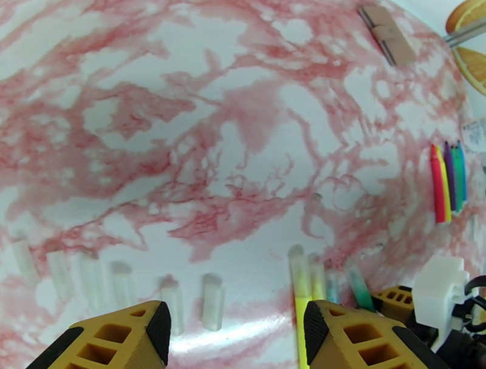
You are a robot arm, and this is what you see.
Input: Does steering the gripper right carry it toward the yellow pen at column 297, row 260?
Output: yes
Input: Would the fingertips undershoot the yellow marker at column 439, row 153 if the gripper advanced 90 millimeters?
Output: yes
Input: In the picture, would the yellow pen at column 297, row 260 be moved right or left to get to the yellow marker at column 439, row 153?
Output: right
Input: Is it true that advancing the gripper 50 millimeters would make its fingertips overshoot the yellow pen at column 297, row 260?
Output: no
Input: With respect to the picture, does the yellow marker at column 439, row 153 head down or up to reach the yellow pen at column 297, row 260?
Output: down
